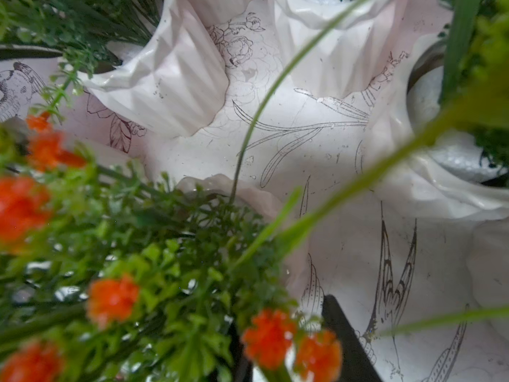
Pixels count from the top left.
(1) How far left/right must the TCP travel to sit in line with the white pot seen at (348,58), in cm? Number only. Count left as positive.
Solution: -3.7
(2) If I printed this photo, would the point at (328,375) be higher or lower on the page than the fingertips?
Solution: lower
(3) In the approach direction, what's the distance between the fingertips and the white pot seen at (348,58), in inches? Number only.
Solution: 4.2
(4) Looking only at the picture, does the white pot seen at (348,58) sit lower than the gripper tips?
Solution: no
